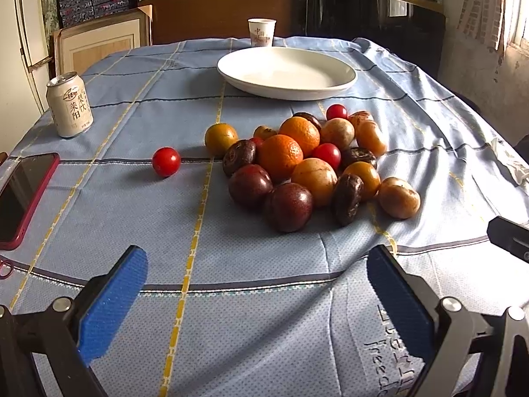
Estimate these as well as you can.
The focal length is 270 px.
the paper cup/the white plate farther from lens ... the paper cup
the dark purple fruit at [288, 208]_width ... 41 millimetres
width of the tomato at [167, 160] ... 30 millimetres
